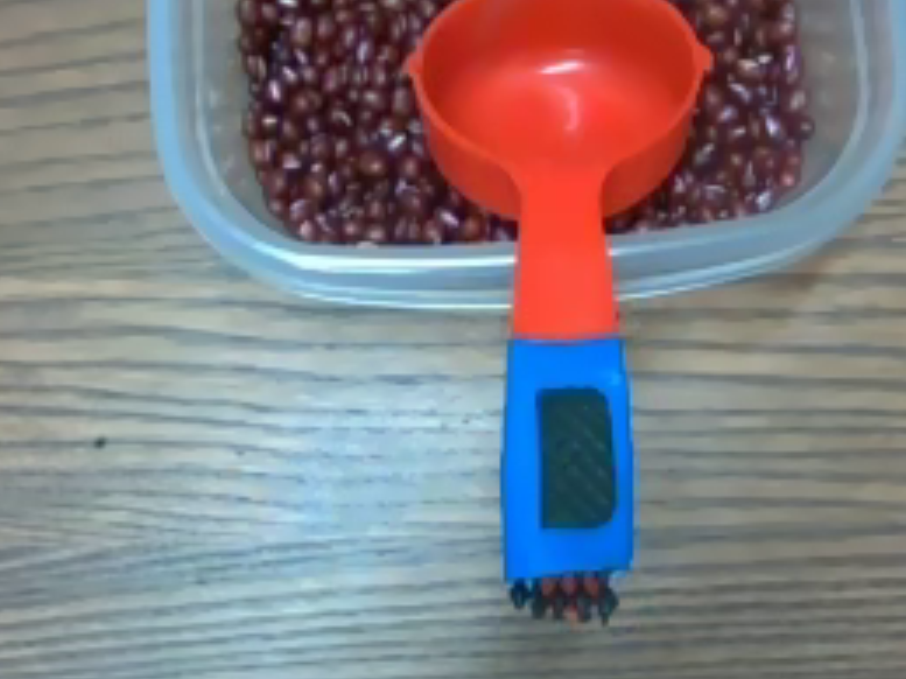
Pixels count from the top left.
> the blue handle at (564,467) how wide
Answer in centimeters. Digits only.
2.2
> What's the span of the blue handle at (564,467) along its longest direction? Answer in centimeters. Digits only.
4.2
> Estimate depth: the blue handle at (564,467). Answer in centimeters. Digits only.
19.9
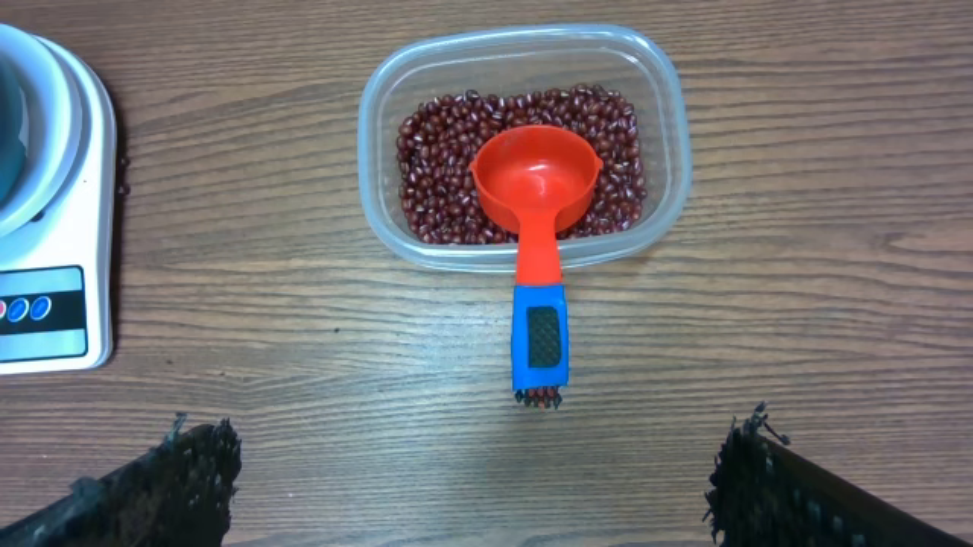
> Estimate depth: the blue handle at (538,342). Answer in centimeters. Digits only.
19.9
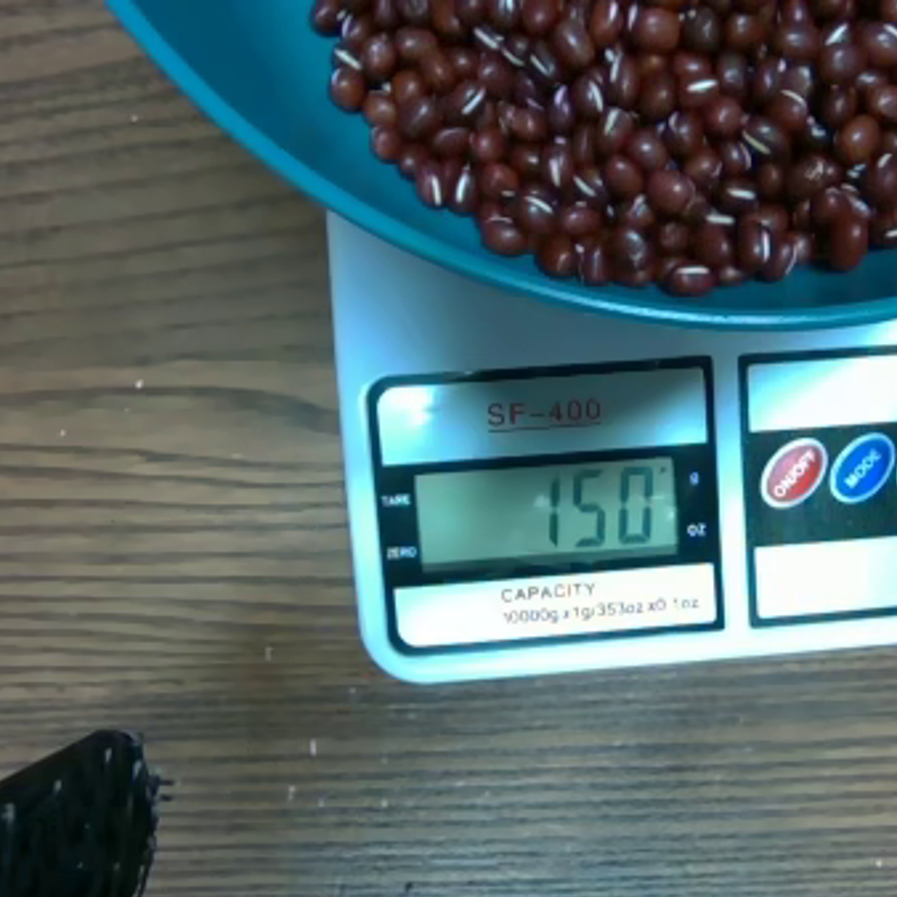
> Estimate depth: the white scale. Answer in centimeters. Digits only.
17.5
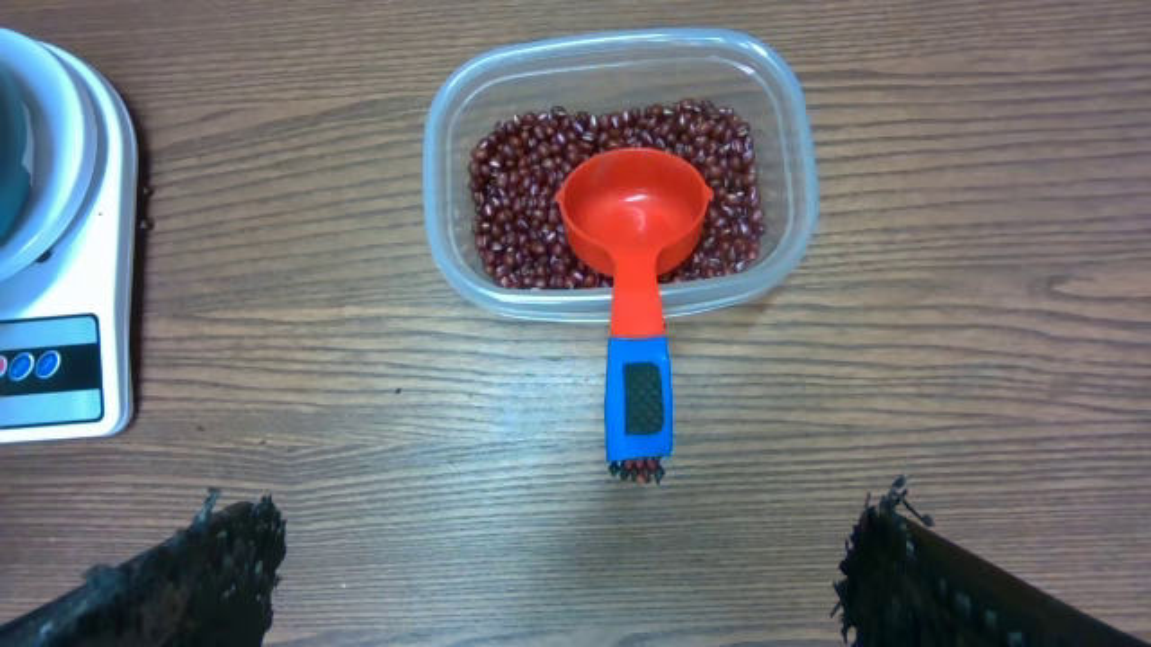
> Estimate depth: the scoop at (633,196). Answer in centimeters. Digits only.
28.4
